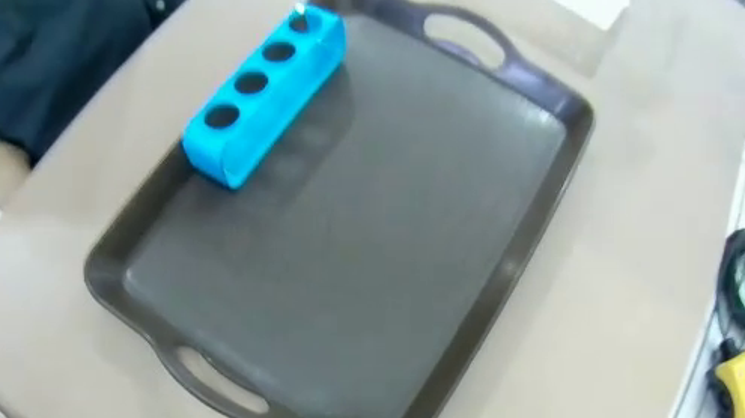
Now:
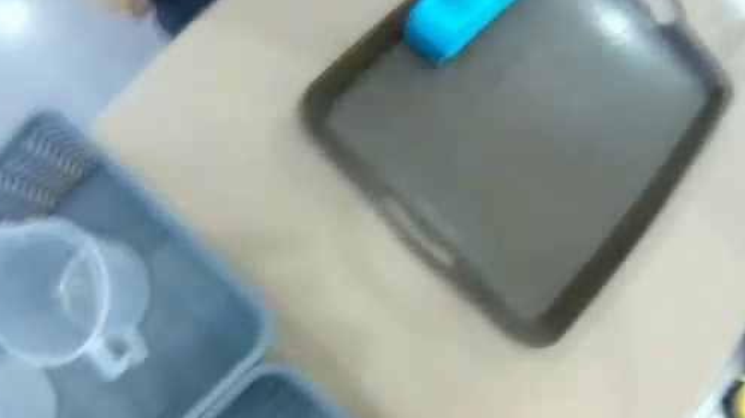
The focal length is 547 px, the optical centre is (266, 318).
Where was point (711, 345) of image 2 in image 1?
[642, 415]
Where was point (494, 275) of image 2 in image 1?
[321, 410]
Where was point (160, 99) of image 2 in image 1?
out of view
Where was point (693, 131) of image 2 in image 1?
[553, 173]
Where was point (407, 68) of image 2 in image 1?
[196, 207]
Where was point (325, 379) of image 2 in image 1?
out of view
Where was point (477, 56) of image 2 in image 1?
[271, 173]
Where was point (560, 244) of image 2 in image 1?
[399, 355]
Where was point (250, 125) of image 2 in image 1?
[53, 301]
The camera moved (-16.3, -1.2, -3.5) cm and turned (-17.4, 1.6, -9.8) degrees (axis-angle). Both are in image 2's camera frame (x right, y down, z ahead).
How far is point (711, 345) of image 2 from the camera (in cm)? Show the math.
Same point in image 1: (642, 415)
Lens distortion: too large to triangulate
Depth by eye ~ 41.9 cm
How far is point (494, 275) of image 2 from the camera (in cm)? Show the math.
Same point in image 1: (321, 410)
Lens distortion: too large to triangulate
Depth by eye ~ 42.9 cm
